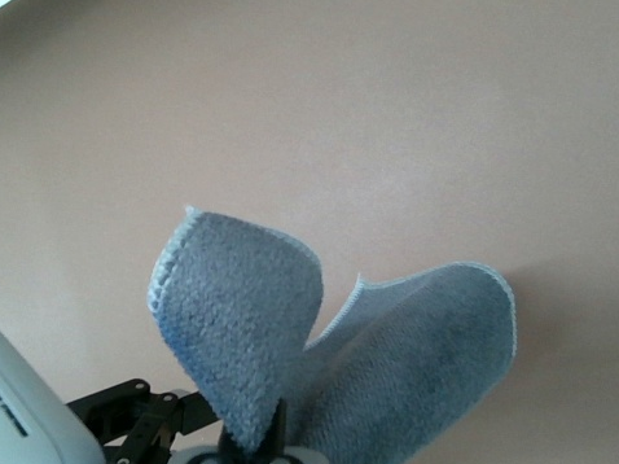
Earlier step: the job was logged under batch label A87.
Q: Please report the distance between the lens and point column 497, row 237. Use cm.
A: 38.6 cm
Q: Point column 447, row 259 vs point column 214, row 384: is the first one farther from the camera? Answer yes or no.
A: yes
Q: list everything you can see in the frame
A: A blue-grey cloth, a black gripper with linkage, part of a white housing, and a plain beige surface.
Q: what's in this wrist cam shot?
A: A black robot gripper is holding a folded blue-grey cloth in front of a plain beige surface.
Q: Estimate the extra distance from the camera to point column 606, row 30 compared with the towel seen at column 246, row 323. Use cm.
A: 23.0 cm
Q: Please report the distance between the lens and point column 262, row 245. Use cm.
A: 14.8 cm
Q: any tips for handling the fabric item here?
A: Pinch firmly, move slowly, let it drape.
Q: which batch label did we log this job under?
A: It was logged under batch label A87.
